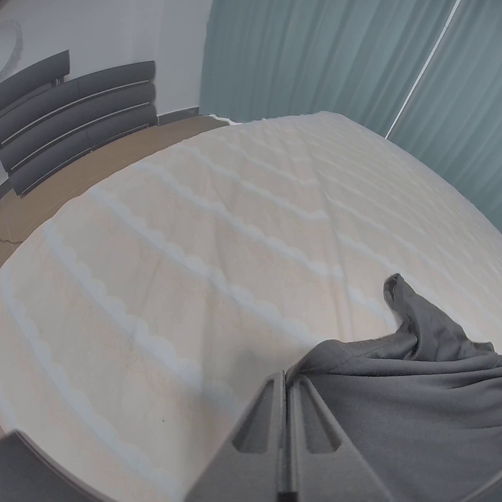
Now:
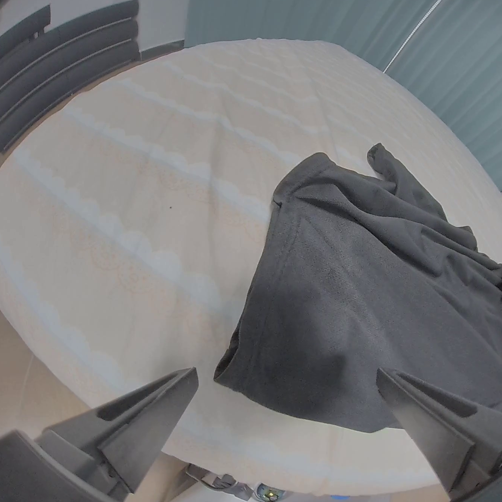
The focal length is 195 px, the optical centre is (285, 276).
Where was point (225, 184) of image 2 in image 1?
[220, 387]
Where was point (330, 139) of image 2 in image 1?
[342, 286]
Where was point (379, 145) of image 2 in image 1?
[397, 277]
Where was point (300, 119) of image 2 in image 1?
[308, 254]
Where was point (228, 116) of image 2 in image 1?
[223, 264]
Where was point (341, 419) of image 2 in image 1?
out of view
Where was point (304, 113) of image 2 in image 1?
[312, 242]
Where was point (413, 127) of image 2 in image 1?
[424, 211]
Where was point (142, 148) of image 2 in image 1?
[125, 323]
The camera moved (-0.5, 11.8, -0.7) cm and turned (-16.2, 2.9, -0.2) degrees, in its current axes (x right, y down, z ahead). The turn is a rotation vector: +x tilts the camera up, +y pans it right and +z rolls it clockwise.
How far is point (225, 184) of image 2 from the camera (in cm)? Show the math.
Match in image 1: (220, 387)
Lens distortion: too large to triangulate
Estimated depth: about 14.7 cm
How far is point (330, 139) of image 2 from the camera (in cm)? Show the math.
Match in image 1: (342, 286)
Lens distortion: too large to triangulate
Estimated depth: about 20.8 cm
